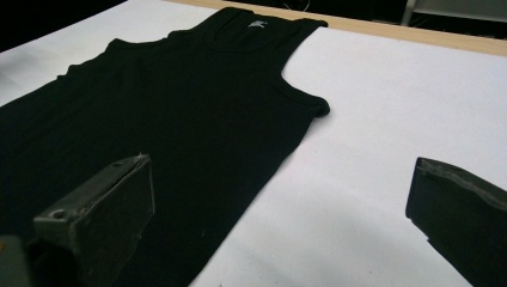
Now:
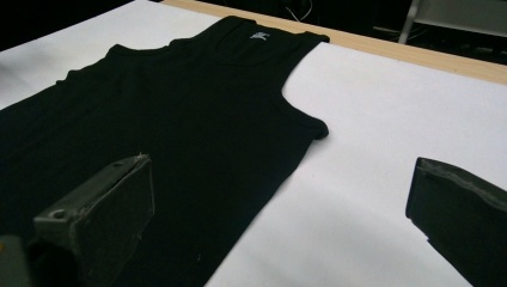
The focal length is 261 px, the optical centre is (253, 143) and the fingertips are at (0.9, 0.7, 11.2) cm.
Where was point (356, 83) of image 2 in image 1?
[357, 62]
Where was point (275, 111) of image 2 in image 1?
[275, 92]
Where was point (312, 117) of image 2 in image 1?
[313, 96]
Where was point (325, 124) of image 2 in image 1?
[326, 102]
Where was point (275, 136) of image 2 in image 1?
[276, 116]
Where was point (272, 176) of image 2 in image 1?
[273, 153]
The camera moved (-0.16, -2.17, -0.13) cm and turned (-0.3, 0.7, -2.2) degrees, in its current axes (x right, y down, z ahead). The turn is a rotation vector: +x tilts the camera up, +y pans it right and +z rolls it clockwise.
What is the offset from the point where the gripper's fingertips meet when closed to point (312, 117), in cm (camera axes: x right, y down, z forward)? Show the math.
Match in image 1: (313, 96)
Lens distortion: small
Without the rotation = (313, 96) rotated by (0.3, -0.7, 2.2) degrees = (311, 97)
Shift in y = 97 - 117 = -20 px
Pixels from centre = 97 - 143 = -46 px
Depth = (focal length * move down - pixels from centre * move ahead) / shift = (261 * (-2.17) - (-46) * (-0.13)) / (-20) = (-566.37 - 5.98) / (-20) = -572.35 / (-20) = 28.6 cm
Right of the camera = (x - centre x) * depth / focal length = (312 - 253) * 28.6 / 261 = 6.5 cm
Down from the camera = (y - centre y) * depth / focal length = (117 - 143) * 28.6 / 261 = -2.8 cm
From the fingertips = (right, down, depth) - fingertips = (6.5, -2.8, 28.6) - (0.9, 0.7, 11.2) = (5.6, -3.5, 17.4) cm
Would closing now pinch that exact spot? no
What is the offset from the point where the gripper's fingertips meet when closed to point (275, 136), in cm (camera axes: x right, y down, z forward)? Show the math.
Match in image 1: (276, 116)
Lens distortion: small
Without the rotation = (276, 116) rotated by (0.3, -0.7, 2.2) degrees = (274, 115)
Shift in y = 115 - 136 = -21 px
Pixels from centre = 115 - 143 = -28 px
Depth = (focal length * move down - pixels from centre * move ahead) / shift = (261 * (-2.17) - (-28) * (-0.13)) / (-21) = (-566.37 - 3.64) / (-21) = -570.01 / (-21) = 27.1 cm
Right of the camera = (x - centre x) * depth / focal length = (275 - 253) * 27.1 / 261 = 2.3 cm
Down from the camera = (y - centre y) * depth / focal length = (136 - 143) * 27.1 / 261 = -0.7 cm
From the fingertips = (right, down, depth) - fingertips = (2.3, -0.7, 27.1) - (0.9, 0.7, 11.2) = (1.4, -1.4, 15.9) cm
Would closing now pinch that exact spot? no
